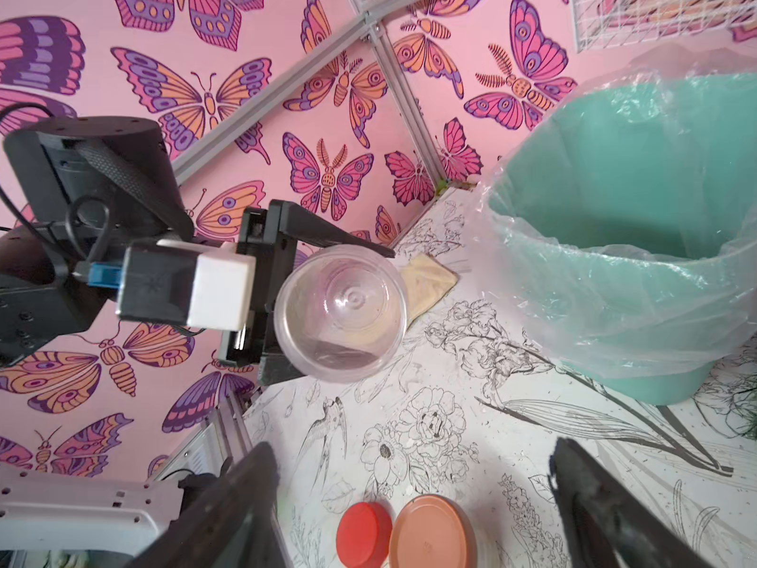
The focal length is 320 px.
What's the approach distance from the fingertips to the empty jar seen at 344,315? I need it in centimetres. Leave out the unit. 9
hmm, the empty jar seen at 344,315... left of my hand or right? left
